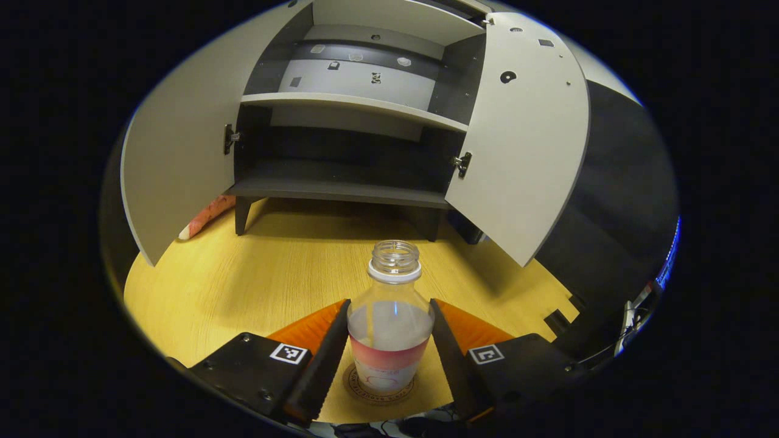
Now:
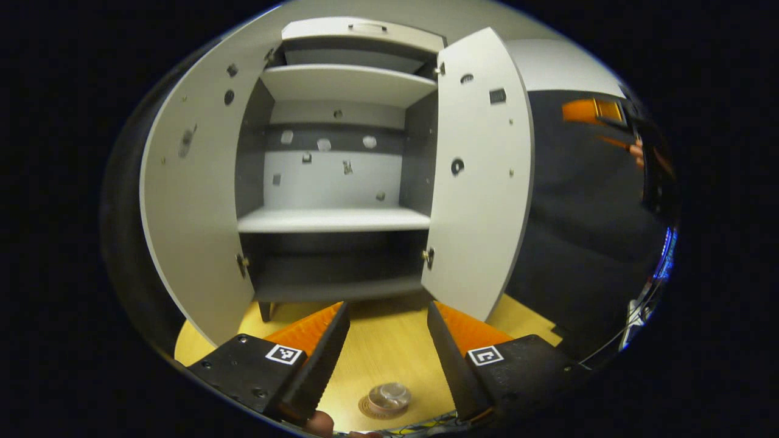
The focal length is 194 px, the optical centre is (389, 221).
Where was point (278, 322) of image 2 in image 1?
[257, 235]
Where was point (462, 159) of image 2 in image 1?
[514, 72]
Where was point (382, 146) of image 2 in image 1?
[416, 67]
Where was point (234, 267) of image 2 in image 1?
[218, 139]
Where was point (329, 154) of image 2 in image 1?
[359, 64]
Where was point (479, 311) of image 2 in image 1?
[526, 226]
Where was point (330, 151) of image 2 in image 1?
[360, 62]
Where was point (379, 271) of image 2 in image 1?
[393, 182]
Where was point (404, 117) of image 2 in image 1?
[443, 52]
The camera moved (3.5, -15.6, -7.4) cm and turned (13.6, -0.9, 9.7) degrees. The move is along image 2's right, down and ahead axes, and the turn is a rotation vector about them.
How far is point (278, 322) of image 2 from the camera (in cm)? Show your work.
In image 1: (257, 235)
Lens distortion: too large to triangulate
Depth by eye ≈ 40.2 cm
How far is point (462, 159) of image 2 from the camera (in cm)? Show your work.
In image 1: (514, 72)
Lens distortion: too large to triangulate
Depth by eye ≈ 34.4 cm
